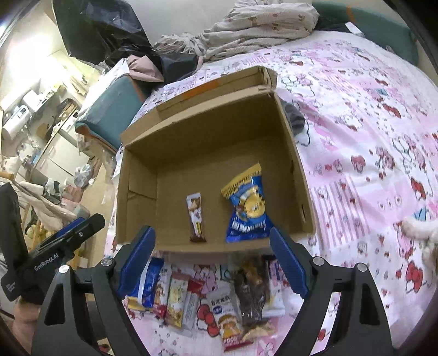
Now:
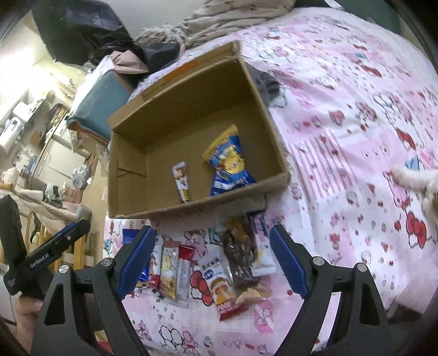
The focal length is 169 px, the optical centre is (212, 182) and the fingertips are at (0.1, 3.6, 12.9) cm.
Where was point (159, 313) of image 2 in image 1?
[161, 337]
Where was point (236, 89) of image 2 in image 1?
[264, 124]
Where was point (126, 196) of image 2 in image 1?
[135, 220]
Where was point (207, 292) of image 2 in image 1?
[214, 325]
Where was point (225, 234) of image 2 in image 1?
[237, 274]
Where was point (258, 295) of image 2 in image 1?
[265, 333]
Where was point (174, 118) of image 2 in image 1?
[193, 144]
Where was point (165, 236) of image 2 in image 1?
[173, 265]
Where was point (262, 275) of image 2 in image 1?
[271, 317]
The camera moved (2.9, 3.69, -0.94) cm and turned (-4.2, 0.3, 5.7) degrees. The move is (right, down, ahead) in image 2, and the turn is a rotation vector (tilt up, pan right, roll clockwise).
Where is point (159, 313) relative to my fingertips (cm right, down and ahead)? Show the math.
In image 1: (161, 337)
Lens distortion: too large to triangulate
Depth ≈ 21.8 cm
Right of the camera ≈ -9.1 cm
Down from the camera ≈ 22.8 cm
Offset = (right, down, depth) − fingertips = (-9.1, 22.8, 21.8) − (0.1, 3.6, 12.9) = (-9.2, 19.2, 8.9) cm
Between the fingers? no
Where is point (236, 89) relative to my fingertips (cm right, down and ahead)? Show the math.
In image 1: (264, 124)
Lens distortion: significant, but it mostly cancels in the depth
Corrected for the turn = (264, 124) rotated by (4.2, -0.3, -5.7) degrees = (258, 105)
Disparity in x = 258 − 236 = 22 px
Pixels from centre = 258 − 212 = 46 px
Depth = (focal length × move right − pixels from centre × move ahead) / disparity = (169 × 2.9 − 46 × (-0.94)) / 22 = (490.1 − (-43.24)) / 22 = 533.34 / 22 = 24.2 cm
Right of the camera ≈ 4.0 cm
Down from the camera ≈ -14.9 cm
Offset = (right, down, depth) − fingertips = (4.0, -14.9, 24.2) − (0.1, 3.6, 12.9) = (3.9, -18.5, 11.3) cm
Between the fingers? no
